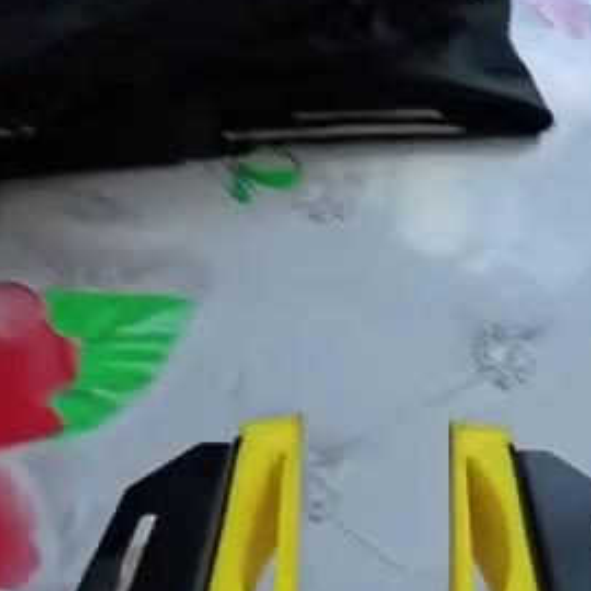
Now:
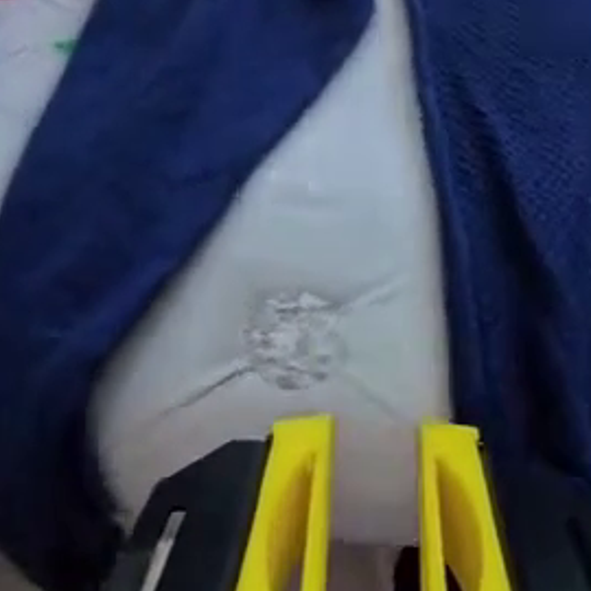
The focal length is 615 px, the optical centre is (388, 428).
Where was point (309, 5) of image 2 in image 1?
out of view
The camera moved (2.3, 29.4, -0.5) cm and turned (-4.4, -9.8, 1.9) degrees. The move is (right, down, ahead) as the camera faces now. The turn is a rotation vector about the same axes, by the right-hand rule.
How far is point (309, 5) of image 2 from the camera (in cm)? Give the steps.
Same point in image 1: out of view, so can't triangulate
Depth by eye ~ 22.4 cm
